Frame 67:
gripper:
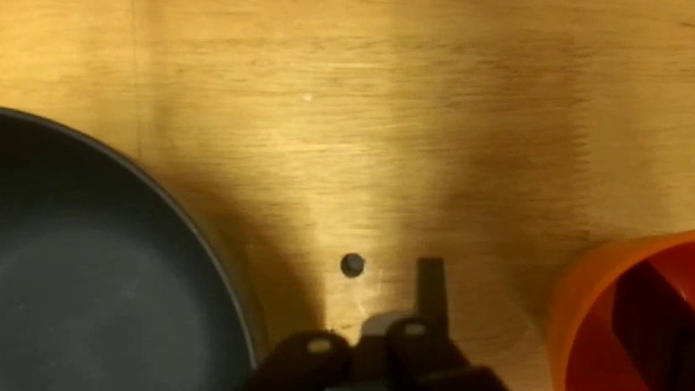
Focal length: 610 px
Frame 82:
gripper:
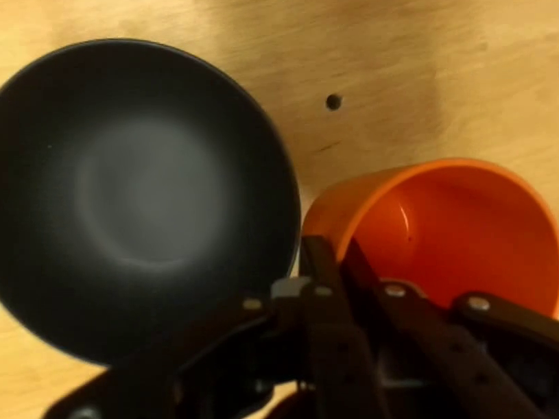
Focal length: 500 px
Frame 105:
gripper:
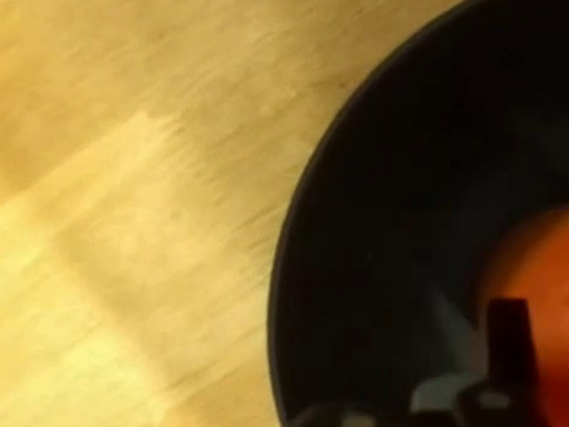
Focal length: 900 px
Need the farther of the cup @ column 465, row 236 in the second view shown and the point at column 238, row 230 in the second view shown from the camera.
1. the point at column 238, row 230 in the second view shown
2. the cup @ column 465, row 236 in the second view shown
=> 1. the point at column 238, row 230 in the second view shown
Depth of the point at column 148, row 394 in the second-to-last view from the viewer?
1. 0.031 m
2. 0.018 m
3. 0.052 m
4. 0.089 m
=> 4. 0.089 m
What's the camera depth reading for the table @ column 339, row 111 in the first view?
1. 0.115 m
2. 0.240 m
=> 2. 0.240 m
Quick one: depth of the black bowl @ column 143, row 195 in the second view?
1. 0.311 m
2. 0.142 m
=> 1. 0.311 m
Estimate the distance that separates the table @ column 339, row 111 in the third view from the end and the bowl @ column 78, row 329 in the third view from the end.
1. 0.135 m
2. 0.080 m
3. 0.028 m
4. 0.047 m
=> 1. 0.135 m
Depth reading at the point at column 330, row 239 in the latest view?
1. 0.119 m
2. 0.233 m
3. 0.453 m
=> 2. 0.233 m
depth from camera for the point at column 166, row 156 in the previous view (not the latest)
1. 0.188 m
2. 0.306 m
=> 2. 0.306 m
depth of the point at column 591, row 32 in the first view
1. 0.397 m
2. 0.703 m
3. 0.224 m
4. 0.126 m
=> 3. 0.224 m
